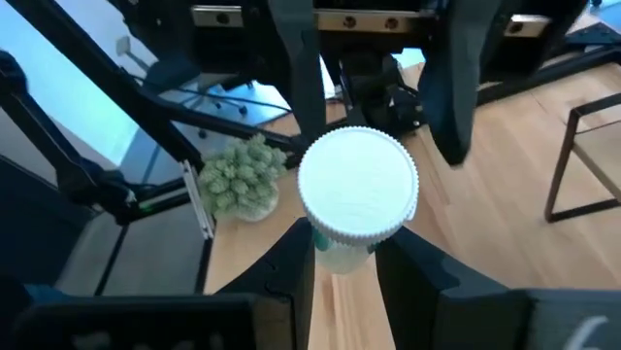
Q: depth check: the white cap located at column 359, row 185 vs the spot at pixel column 505, row 312, which is farther
A: white cap located at column 359, row 185
Q: how far away is the spot at pixel column 505, row 312 from the white cap located at column 359, row 185
Give it in centimeters. No need to be exact. Leave out the unit.
A: 4
Q: Say whether the spot at pixel column 234, row 238 is located less than 40 cm from the camera that shot this. Write 1 for yes and 0 for no.
A: 0
Q: Can you tell how far the spot at pixel column 506, row 37 is from the camera? Give it in centimeters. No need to be exact. Leave out the unit.
A: 14
Q: In this picture, how far from the camera is the spot at pixel column 378, row 206? Give it in centimeters. No need to be exact. Leave out the unit.
A: 7
Q: Measure how far the spot at pixel column 102, row 22 and the spot at pixel column 232, row 251 are from each other. Give it in centimeters. No need to be exact. Leave out the unit.
A: 299
Q: From the camera's viewpoint, is the spot at pixel column 232, row 251 closer in than the spot at pixel column 162, row 252? Write 1 for yes and 0 for no.
A: 1
Q: What is the direct line distance between the spot at pixel column 378, row 206 and the spot at pixel column 162, row 252? Give it in centimeters. No need to be exact. Leave out the unit.
A: 212
